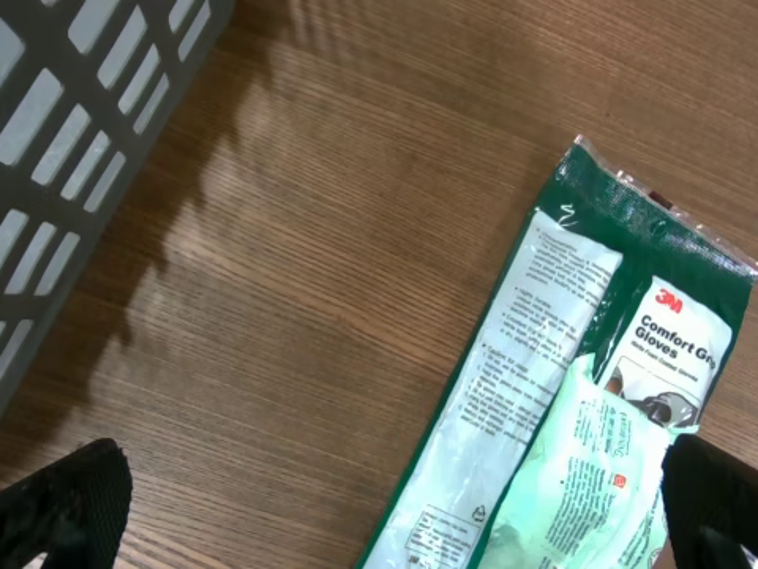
[request] Assuming the camera doesn't move, which way should the grid at [40, 84] be pushed sideways so it sits in the horizontal centre of the image?
[reply] Right
[request] Across the image, toward the packet at [619, 275], which way does the grid at [40, 84] need to go? Left or right?
[reply] Right
[request] Would carrying the grid at [40, 84] to the packet at [619, 275] move it farther from the camera or closer to the camera?
[reply] Farther
[request] is the grid at [40, 84] down or up from the packet at [619, 275] in the photo? one word answer
[reply] Up
